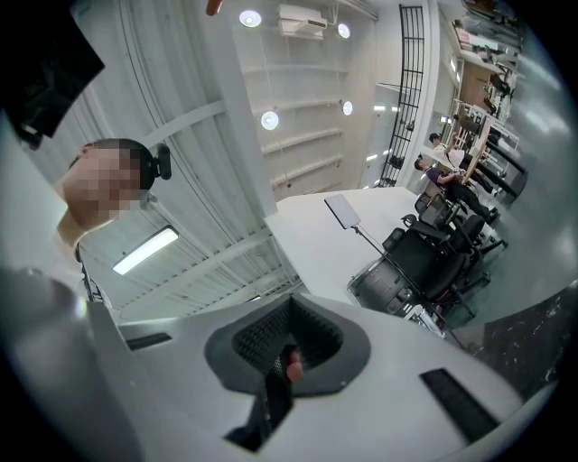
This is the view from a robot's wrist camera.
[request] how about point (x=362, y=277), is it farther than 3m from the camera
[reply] nope
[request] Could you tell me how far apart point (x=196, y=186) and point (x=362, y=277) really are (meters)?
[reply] 2.3
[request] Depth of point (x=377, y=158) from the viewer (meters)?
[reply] 6.2
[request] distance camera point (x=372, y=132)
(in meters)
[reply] 5.0
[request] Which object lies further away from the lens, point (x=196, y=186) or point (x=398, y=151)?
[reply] point (x=398, y=151)
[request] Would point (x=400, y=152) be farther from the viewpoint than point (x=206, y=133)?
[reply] yep
